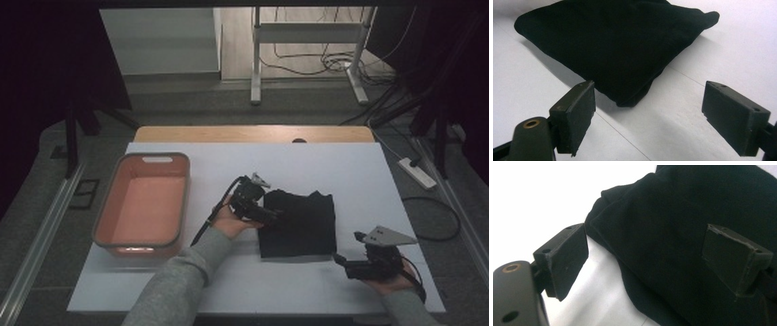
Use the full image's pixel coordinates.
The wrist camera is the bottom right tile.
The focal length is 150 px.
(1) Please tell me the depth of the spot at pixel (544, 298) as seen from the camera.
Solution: It's roughly 12.1 centimetres from the lens.
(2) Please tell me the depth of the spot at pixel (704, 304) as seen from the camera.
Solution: It's roughly 9.9 centimetres from the lens.
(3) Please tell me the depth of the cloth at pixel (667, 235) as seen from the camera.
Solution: It's roughly 11.6 centimetres from the lens.
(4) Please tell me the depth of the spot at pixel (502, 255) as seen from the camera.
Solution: It's roughly 13.0 centimetres from the lens.
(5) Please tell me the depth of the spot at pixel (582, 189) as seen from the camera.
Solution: It's roughly 16.8 centimetres from the lens.
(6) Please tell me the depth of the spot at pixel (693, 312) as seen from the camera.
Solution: It's roughly 9.6 centimetres from the lens.
